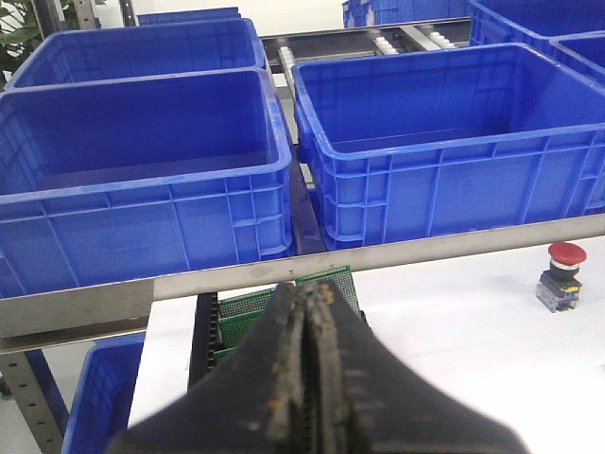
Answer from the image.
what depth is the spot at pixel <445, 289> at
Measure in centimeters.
58.9 cm
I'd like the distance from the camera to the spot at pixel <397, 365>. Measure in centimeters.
7.8 cm
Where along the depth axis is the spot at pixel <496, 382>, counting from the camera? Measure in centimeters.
46.2 cm
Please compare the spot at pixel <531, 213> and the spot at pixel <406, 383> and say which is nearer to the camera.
The spot at pixel <406, 383>
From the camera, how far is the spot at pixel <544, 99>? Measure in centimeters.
77.5 cm
